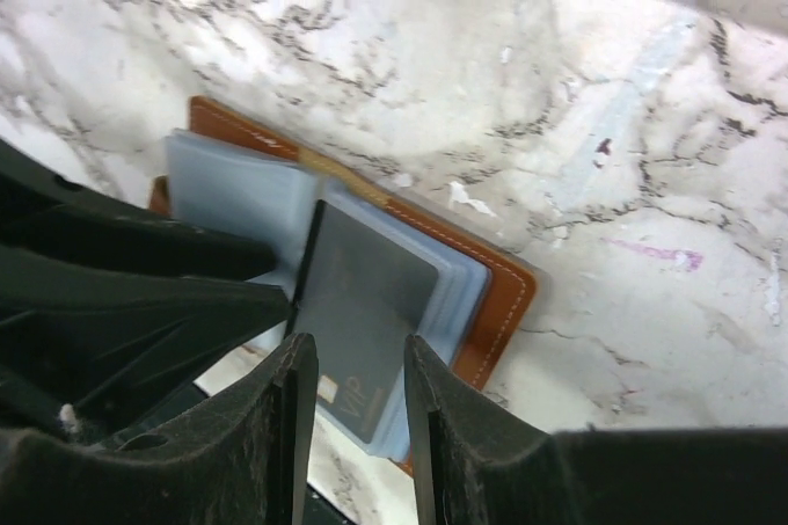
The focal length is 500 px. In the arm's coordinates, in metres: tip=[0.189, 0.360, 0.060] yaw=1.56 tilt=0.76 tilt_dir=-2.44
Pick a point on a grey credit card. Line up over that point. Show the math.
Grey credit card: at (371, 281)
Spot straight below the gripper: (407, 311)
Gap right in the image ≈ -0.016 m
Gap up in the image ≈ 0.008 m
Image right, in the arm's axes = (cos(yaw), sin(yaw)) = (cos(1.56), sin(1.56)) = (0.011, 1.000)
Image up, in the arm's axes = (-sin(yaw), cos(yaw)) = (-1.000, 0.011)
Move = gap right × image right + gap up × image up = -0.016 × (0.011, 1.000) + 0.008 × (-1.000, 0.011) = (-0.008, -0.016) m
Target = tip + move = (0.189, 0.360) + (-0.008, -0.016) = (0.181, 0.344) m
Distance to move = √((-0.008)² + (-0.016)²) = 0.018 m
Lined up already (within 0.02 m)? 0.018 < 0.02, so yes
